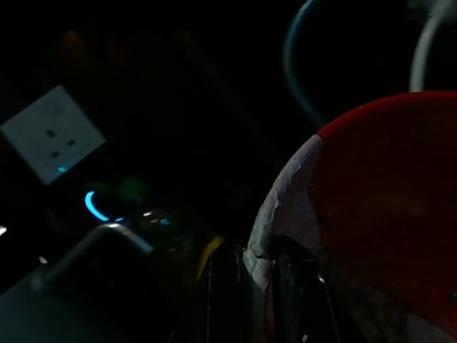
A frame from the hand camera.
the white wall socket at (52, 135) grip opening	7.9 centimeters
